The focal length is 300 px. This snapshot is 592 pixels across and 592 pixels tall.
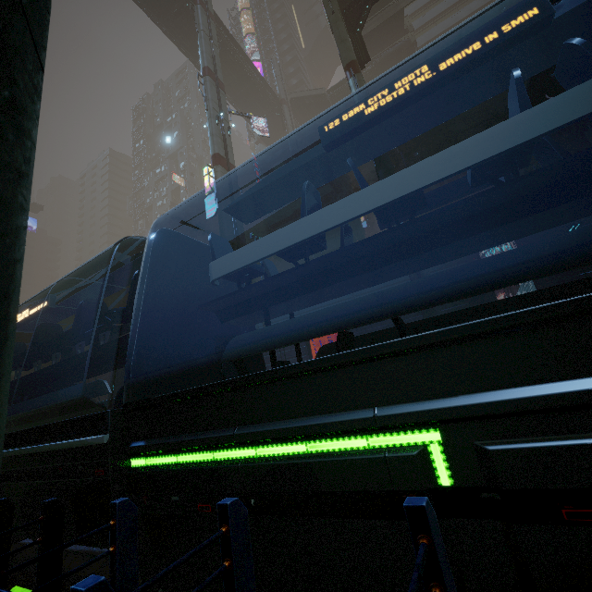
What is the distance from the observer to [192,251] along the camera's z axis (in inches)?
201

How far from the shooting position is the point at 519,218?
2768 mm

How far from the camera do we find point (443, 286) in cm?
222

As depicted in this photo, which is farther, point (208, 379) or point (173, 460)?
point (208, 379)

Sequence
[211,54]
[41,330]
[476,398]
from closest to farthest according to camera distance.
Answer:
1. [476,398]
2. [41,330]
3. [211,54]

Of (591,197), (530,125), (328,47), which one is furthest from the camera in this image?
(328,47)

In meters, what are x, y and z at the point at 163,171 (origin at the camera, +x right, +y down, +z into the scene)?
(-30.61, -28.69, 68.25)

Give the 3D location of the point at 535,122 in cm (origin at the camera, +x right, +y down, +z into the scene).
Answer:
(172, -125, 213)

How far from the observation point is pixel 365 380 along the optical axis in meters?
2.19

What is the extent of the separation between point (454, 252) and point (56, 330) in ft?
25.8

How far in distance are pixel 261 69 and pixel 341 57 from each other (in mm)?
51156

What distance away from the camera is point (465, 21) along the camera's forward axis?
37.3 m

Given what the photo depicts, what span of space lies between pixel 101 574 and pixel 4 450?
253 centimetres

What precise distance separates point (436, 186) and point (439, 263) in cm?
3905

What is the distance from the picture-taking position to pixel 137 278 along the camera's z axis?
4914 mm

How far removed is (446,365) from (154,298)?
372 centimetres

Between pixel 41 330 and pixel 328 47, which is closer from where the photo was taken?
pixel 41 330

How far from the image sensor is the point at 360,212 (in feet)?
8.86

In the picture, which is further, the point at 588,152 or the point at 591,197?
the point at 591,197

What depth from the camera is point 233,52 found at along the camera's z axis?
35.5m

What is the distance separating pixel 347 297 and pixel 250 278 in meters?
24.9

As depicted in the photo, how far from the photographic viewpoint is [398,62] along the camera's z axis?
37.1 m

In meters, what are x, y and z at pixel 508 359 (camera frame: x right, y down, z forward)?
(1.29, 0.38, 1.79)
